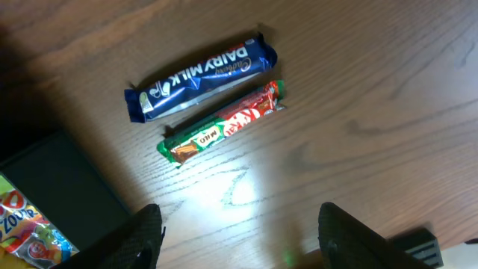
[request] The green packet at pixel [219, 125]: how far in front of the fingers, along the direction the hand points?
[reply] ~0.145 m.
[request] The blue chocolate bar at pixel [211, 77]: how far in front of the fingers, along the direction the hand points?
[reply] ~0.145 m.
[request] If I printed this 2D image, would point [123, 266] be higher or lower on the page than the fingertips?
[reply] Lower.
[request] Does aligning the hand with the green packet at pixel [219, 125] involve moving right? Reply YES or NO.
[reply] NO.
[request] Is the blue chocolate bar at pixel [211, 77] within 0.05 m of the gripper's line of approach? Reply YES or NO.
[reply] YES.
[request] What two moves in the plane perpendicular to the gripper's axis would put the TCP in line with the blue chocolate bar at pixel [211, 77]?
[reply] 0.023 m to the left; 0.027 m up.
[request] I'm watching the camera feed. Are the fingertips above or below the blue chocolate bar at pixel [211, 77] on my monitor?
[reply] Below.
